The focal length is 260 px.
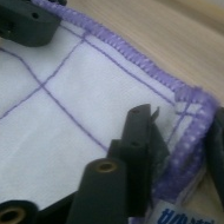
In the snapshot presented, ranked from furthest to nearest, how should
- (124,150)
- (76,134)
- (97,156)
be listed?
(76,134) > (97,156) > (124,150)

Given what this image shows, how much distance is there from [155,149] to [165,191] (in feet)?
0.046

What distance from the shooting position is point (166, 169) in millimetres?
79

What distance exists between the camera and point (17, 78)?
0.469ft

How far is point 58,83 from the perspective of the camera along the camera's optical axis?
13.6cm

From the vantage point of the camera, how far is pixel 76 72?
0.442ft

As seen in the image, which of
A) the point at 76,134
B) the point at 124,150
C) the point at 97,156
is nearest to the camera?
the point at 124,150

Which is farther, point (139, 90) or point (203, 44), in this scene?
point (203, 44)

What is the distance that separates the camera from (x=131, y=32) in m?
0.137

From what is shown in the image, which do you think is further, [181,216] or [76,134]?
[76,134]

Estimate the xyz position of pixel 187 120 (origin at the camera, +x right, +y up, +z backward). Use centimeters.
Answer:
(2.6, -0.3, -8.4)

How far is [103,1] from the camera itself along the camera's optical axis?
15.0 centimetres

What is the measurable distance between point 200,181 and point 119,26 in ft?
0.304

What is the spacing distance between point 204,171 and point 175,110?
2.4 cm

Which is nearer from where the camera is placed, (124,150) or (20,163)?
(124,150)

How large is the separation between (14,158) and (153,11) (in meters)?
0.103

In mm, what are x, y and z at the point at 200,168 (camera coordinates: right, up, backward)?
(31, -19, -85)

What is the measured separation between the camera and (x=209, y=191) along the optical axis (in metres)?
0.088

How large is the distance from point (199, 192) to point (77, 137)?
5.7cm

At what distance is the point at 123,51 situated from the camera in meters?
0.130

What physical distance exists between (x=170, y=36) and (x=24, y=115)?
3.30 inches

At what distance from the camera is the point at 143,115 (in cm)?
8.7

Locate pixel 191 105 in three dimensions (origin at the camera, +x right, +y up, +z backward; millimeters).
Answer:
(28, 2, -86)
